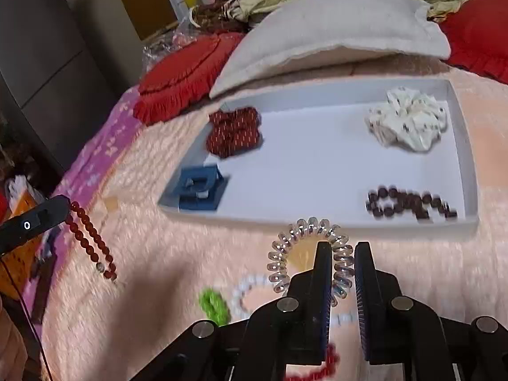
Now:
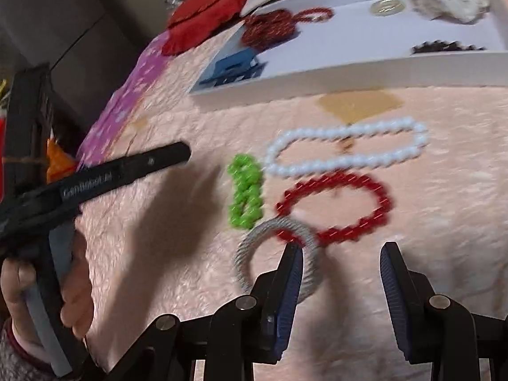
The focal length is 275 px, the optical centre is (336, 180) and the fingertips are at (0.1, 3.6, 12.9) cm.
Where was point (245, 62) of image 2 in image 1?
[210, 177]
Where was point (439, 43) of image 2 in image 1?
[391, 191]
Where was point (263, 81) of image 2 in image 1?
[225, 218]
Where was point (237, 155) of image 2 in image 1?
[205, 287]
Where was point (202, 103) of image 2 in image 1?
[169, 215]
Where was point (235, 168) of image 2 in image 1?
[205, 302]
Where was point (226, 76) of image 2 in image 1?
[190, 192]
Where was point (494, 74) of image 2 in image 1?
[441, 234]
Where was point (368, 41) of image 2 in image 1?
[326, 170]
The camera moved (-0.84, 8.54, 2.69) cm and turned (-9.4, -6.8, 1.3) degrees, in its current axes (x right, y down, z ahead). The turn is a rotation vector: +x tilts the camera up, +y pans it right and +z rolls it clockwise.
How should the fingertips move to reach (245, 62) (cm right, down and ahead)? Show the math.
Same point in image 1: (210, 177)
Lens distortion: too large to triangulate
Depth by eye: about 27.5 cm
Right of the camera: about -10.2 cm
Down from the camera: about -13.3 cm
Offset = (right, down, depth) - fingertips = (-10.2, -13.3, 27.5) - (0.1, 3.6, 12.9) = (-10.3, -16.9, 14.6) cm
If I closed now, would that point be between the fingertips? no
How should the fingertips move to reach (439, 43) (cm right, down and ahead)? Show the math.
Same point in image 1: (391, 191)
Lens distortion: too large to triangulate
Depth by eye: about 20.1 cm
Right of the camera: about 8.8 cm
Down from the camera: about -11.6 cm
Offset = (right, down, depth) - fingertips = (8.8, -11.6, 20.1) - (0.1, 3.6, 12.9) = (8.7, -15.2, 7.2) cm
If I closed now, would that point be between the fingertips? no
